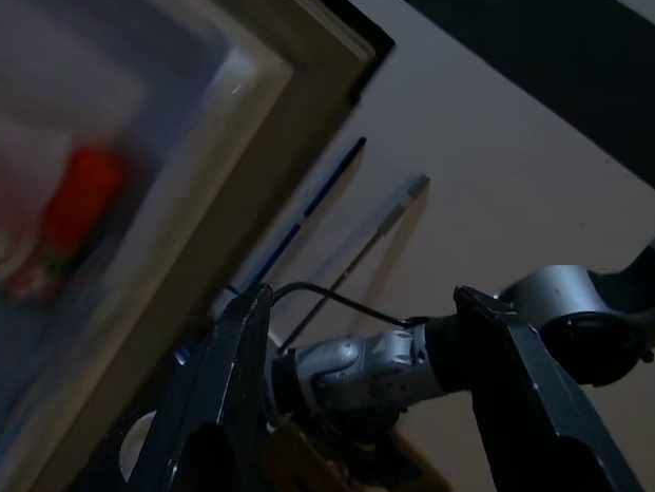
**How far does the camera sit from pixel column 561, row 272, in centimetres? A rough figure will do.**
around 29 cm

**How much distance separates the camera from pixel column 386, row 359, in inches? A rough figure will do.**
around 13 in

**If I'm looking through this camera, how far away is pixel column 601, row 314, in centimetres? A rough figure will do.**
around 26 cm

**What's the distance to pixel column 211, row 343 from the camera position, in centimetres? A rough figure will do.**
around 8 cm

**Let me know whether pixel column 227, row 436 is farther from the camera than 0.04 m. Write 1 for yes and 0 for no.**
1

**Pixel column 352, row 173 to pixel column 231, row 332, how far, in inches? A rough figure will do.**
around 32 in

